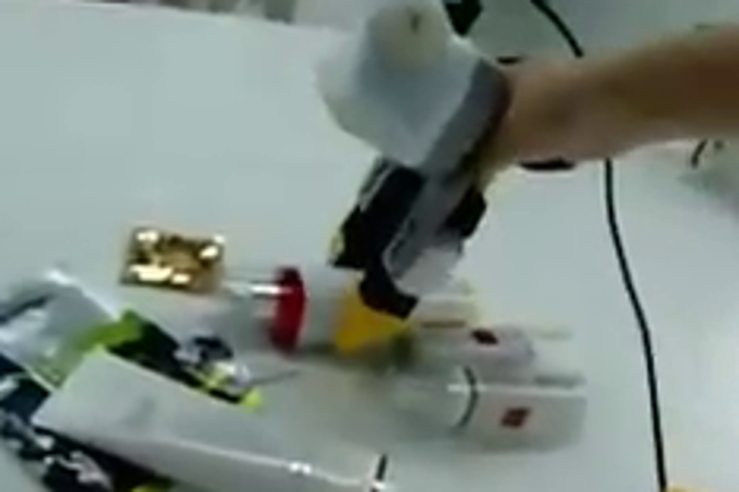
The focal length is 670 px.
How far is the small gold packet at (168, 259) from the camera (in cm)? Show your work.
True span ≈ 6.6 cm
Endpoints: (127, 253), (223, 267)
Span in the image = √((223 − 127)² + (267 − 253)²) = 97 px
Depth = focal length × true span ÷ span in the image = 670 × 6.6 ÷ 97 = 45.6 cm
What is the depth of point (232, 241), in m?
0.48
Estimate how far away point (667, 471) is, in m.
0.35
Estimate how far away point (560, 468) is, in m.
0.34
